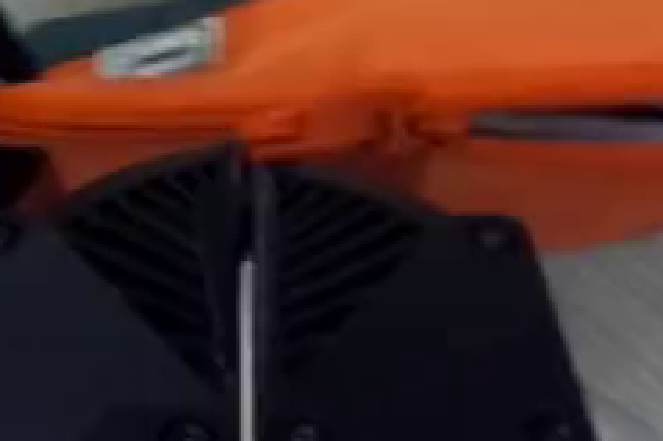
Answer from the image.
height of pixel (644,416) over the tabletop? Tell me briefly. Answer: Its height is 0.0 cm.
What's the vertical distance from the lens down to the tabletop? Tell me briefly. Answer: The camera is at 32.1 cm.
